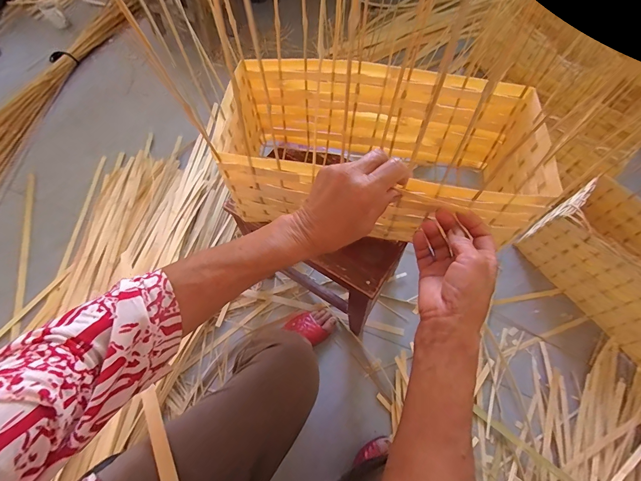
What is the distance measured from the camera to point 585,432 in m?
0.72

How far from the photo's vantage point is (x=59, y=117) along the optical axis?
125.6 centimetres

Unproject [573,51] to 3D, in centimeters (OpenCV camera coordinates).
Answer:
(86.1, -64.4, 107.8)

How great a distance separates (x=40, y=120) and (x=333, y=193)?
1525 millimetres

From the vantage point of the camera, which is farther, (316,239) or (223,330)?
(223,330)

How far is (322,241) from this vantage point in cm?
32.7

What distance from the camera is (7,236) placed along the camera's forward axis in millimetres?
1125

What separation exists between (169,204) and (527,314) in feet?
3.59

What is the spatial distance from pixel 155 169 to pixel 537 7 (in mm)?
1490

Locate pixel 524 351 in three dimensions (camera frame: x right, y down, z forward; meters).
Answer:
(0.532, 0.289, 0.828)

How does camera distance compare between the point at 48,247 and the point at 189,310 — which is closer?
the point at 189,310

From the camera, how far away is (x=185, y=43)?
4.629ft

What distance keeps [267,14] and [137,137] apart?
0.86m

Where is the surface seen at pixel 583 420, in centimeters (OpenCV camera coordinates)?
(61.0, 41.7, 73.3)

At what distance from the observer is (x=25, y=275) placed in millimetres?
985

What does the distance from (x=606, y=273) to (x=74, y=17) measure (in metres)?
2.39

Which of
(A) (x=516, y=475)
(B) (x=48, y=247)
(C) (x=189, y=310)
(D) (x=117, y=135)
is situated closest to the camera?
(C) (x=189, y=310)

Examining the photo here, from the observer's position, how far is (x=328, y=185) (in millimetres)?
315

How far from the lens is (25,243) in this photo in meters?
1.02

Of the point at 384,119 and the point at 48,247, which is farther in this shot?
the point at 48,247

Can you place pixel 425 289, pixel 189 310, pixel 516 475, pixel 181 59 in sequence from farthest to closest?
1. pixel 181 59
2. pixel 516 475
3. pixel 425 289
4. pixel 189 310

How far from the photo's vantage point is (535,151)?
1.379ft

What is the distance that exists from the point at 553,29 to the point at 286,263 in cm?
141.5
